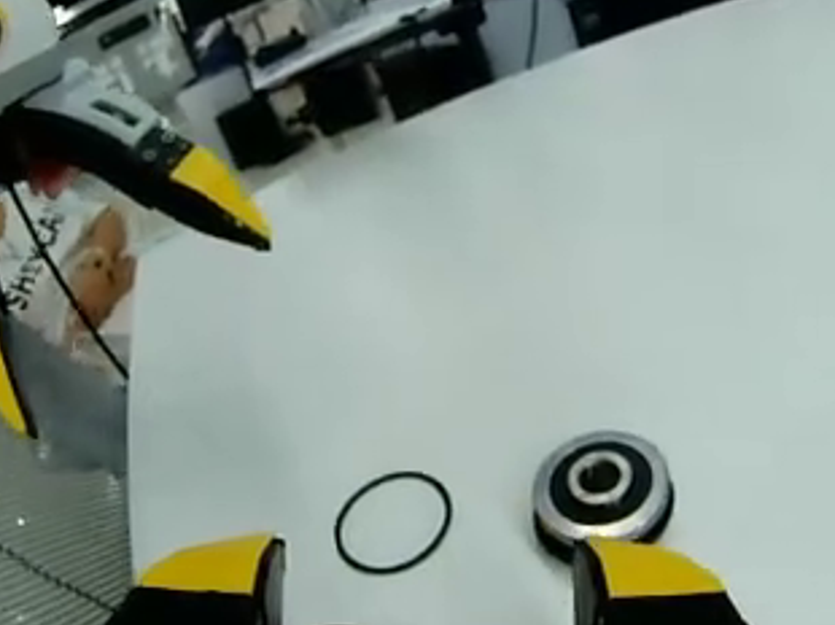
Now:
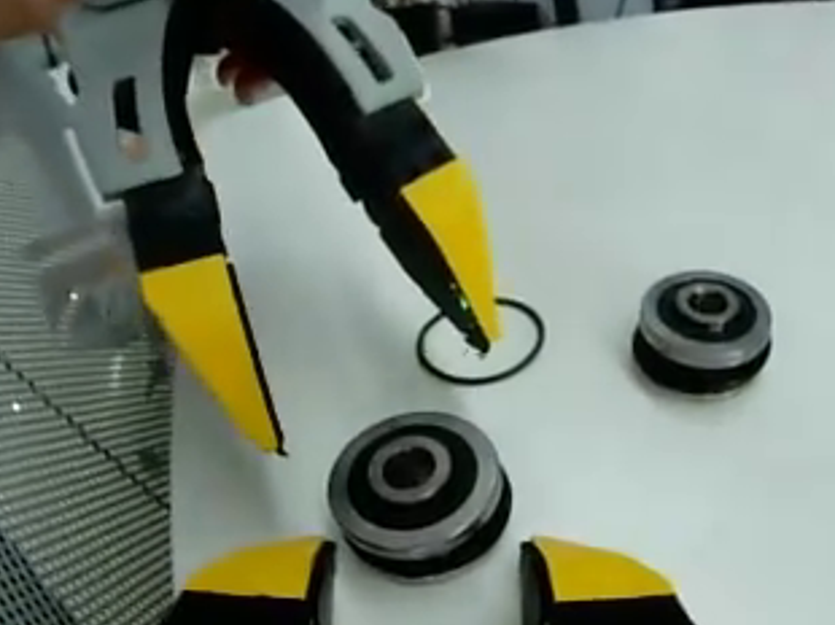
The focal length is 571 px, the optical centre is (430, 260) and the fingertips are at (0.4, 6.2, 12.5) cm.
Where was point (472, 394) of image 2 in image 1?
[388, 582]
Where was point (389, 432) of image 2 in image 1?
out of view
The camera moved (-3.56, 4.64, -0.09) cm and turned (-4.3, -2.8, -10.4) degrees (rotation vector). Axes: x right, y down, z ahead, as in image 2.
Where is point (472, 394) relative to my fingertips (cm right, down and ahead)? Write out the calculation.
In image 1: (388, 582)
Lens distortion: too large to triangulate
Estimated depth ≈ 17.1 cm
Right of the camera = (x − centre x) × depth / focal length = (472 − 430) × 17.1 / 571 = 1.3 cm
Down from the camera = (y − centre y) × depth / focal length = (394 − 260) × 17.1 / 571 = 4.0 cm
From the fingertips = (right, down, depth) − fingertips = (1.3, 4.0, 17.1) − (0.4, 6.2, 12.5) = (0.9, -2.2, 4.6) cm
If I closed now, would that point be between the fingertips? no
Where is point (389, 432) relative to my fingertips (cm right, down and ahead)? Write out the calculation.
In image 1: out of view, so can't triangulate
Estimated depth ≈ 14.0 cm
Right of the camera ≈ -1.0 cm
Down from the camera ≈ 4.4 cm
From the fingertips = (right, down, depth) − fingertips = (-1.0, 4.4, 14.0) − (0.4, 6.2, 12.5) = (-1.4, -1.8, 1.5) cm
If I closed now, would that point be between the fingertips? no
